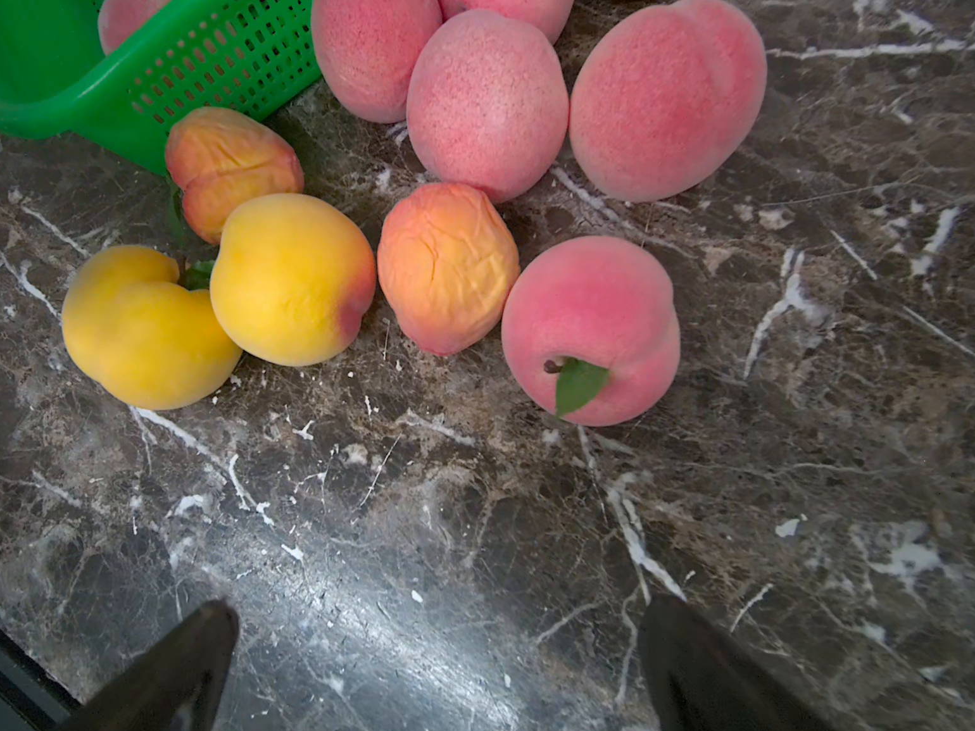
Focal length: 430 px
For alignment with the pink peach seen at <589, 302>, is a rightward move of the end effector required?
Yes
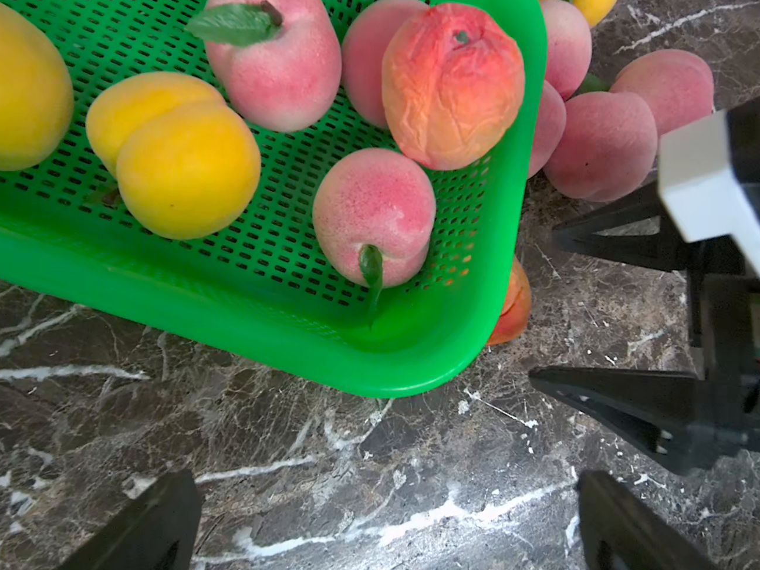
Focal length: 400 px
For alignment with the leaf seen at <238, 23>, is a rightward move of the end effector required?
No
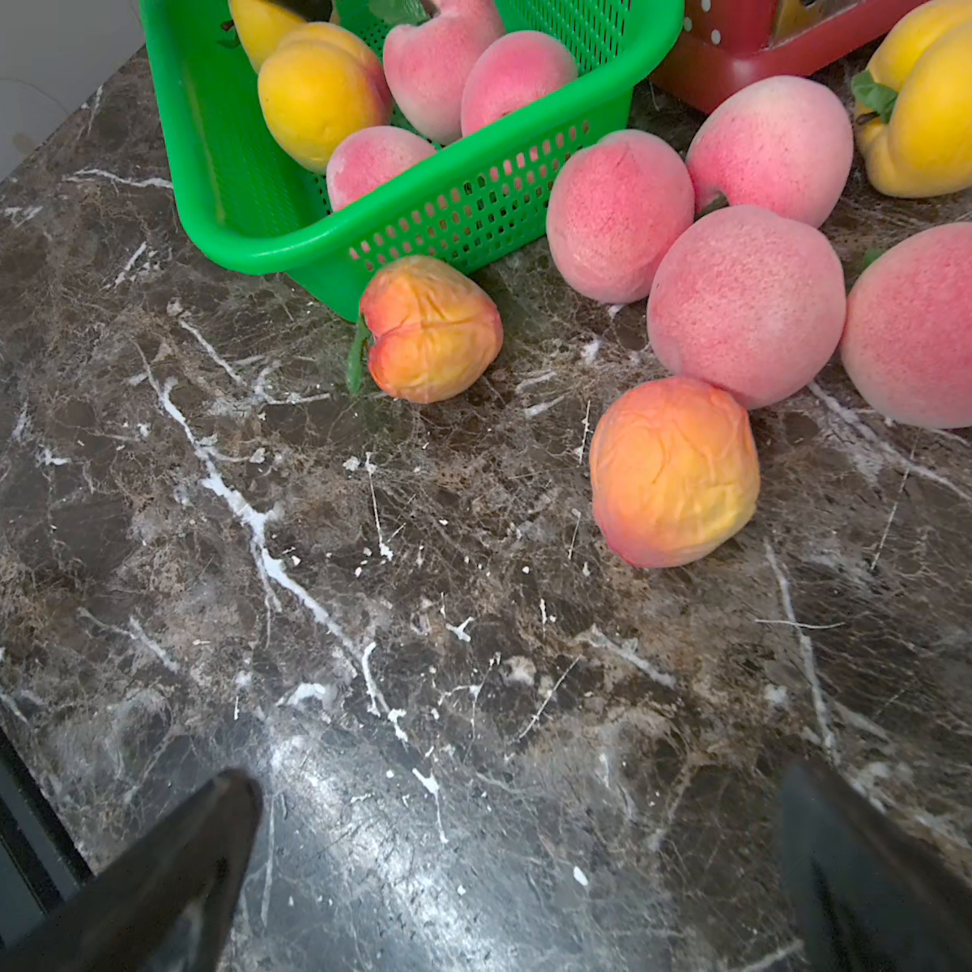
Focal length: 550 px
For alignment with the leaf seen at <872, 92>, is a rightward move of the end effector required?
Yes
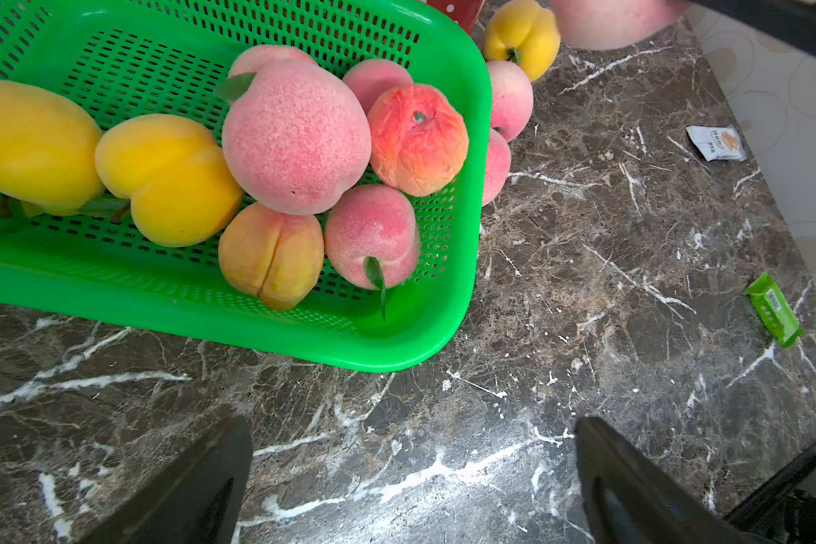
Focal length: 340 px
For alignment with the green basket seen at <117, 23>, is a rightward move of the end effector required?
No
